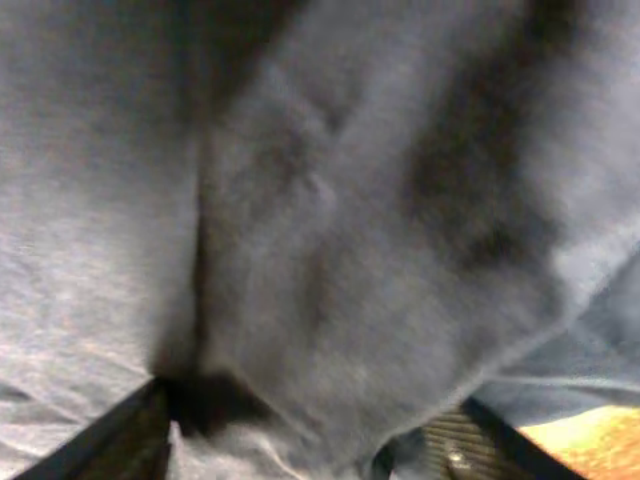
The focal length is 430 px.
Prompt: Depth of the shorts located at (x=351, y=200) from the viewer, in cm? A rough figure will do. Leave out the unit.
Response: 6

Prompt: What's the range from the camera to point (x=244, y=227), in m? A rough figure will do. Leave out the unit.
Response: 0.07

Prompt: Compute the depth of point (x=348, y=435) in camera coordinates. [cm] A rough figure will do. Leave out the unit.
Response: 10

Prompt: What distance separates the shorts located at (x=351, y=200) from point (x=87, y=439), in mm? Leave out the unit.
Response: 53

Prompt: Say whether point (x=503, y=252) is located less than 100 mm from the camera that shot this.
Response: yep

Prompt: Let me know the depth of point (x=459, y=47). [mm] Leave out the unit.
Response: 51

